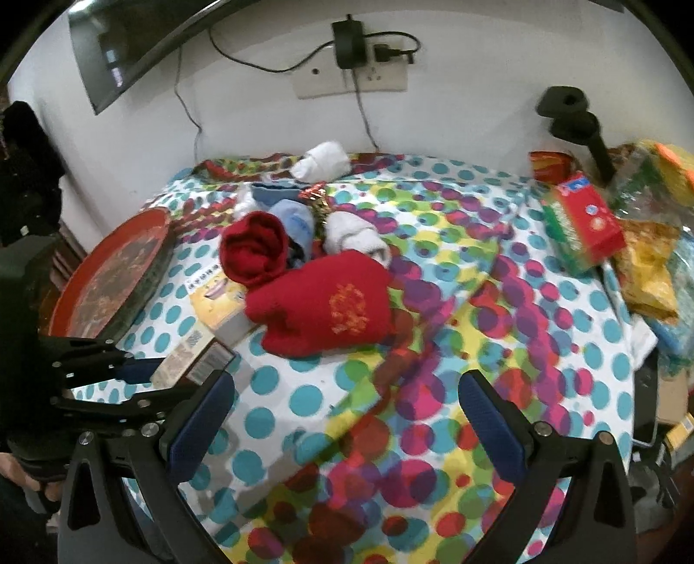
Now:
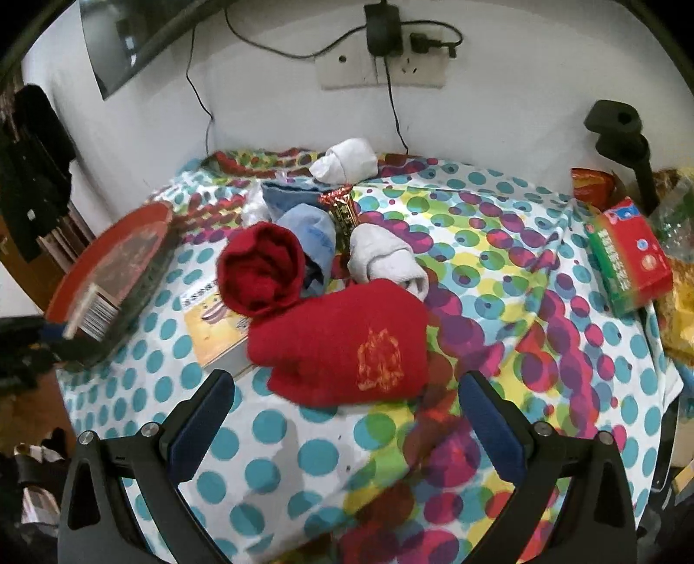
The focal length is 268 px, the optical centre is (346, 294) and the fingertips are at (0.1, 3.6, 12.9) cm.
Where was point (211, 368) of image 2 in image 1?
[215, 334]
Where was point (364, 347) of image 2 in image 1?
[334, 298]
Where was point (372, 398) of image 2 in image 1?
[347, 344]
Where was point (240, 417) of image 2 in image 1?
[240, 375]
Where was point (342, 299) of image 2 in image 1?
[318, 266]
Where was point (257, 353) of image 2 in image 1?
[252, 312]
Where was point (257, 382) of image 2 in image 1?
[254, 344]
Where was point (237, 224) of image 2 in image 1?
[229, 222]
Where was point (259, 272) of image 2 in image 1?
[251, 250]
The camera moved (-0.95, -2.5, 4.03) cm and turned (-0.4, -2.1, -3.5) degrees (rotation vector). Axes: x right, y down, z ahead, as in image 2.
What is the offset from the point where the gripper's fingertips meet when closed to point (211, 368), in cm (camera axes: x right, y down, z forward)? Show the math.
Same point in image 1: (215, 334)
Lens distortion: too large to triangulate
Estimated depth ≈ 15.8 cm
Right of the camera ≈ -9.0 cm
Down from the camera ≈ 4.9 cm
Offset = (right, down, depth) - fingertips = (-9.0, 4.9, 15.8) - (0.1, 3.6, 12.9) = (-9.1, 1.3, 2.9) cm
Between the fingers? no
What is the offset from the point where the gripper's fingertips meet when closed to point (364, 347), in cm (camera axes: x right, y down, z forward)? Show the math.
Same point in image 1: (334, 298)
Lens distortion: small
Corrected for the turn = (334, 298) rotated by (0.4, 2.1, 3.5) degrees = (344, 296)
Shift in y = 296 - 347 = -51 px
Pixels from centre = 296 - 294 = 2 px
Depth = (focal length · move down - pixels from centre · move ahead) / shift = (268 · (-2.5) - 2 · 4.03) / (-51) = (-670 - 8.06) / (-51) = -678.06 / (-51) = 13.3 cm
Right of the camera = (x - centre x) · depth / focal length = (364 - 346) · 13.3 / 268 = 0.9 cm
Down from the camera = (y - centre y) · depth / focal length = (347 - 294) · 13.3 / 268 = 2.6 cm
Offset = (right, down, depth) - fingertips = (0.9, 2.6, 13.3) - (0.1, 3.6, 12.9) = (0.8, -1.0, 0.4) cm
Between the fingers? maybe
